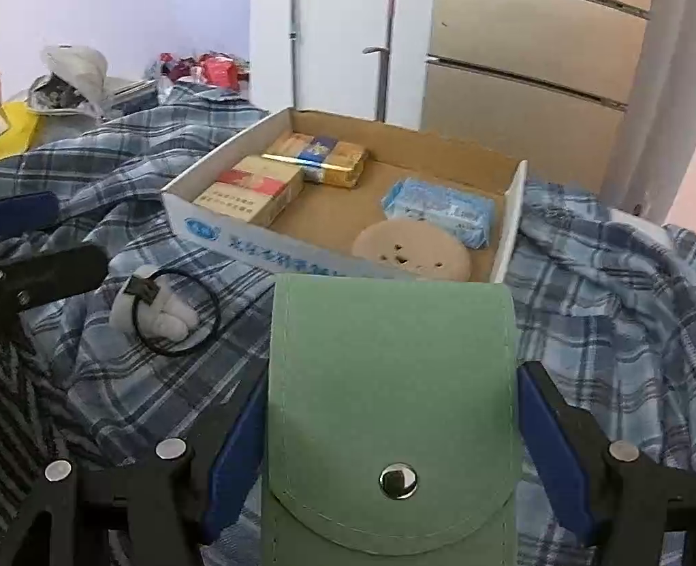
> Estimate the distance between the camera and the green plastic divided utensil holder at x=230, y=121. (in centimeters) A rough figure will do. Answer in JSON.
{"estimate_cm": null}
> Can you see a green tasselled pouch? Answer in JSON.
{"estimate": false}
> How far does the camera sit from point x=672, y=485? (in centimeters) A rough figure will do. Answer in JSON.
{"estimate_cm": 6}
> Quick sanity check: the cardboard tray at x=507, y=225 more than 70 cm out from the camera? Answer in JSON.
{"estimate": false}
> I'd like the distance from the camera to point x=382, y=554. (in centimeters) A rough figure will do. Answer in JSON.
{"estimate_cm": 9}
